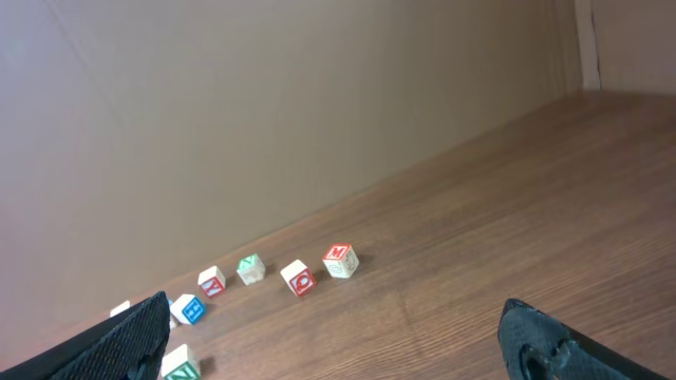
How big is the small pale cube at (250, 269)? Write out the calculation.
Actual span ≈ 3.9 cm
Edge pixels: (245, 257), (256, 281)
Span in pixels = √((256 - 245)² + (281 - 257)²) = 26 px
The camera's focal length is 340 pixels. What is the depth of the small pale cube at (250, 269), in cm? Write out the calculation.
Distance from the camera = focal length × actual span / span in pixels = 340 × 3.9 / 26 = 51.0 cm
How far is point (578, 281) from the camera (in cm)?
28.9
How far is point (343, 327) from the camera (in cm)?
35.5
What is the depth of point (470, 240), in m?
0.391
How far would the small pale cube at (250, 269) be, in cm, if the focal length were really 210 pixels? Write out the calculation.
Distance from the camera = focal length × actual span / span in pixels = 210 × 3.9 / 26 = 31.5 cm
